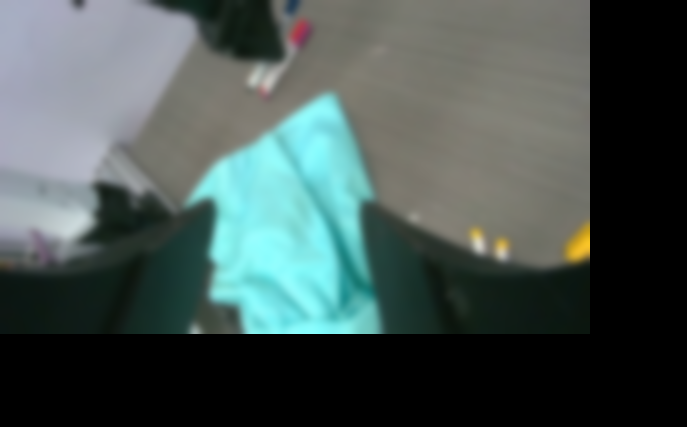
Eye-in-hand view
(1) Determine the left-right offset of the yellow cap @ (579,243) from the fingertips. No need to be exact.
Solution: About 26 cm right, I think.
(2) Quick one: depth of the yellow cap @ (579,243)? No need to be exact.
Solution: Its depth is about 26 cm.
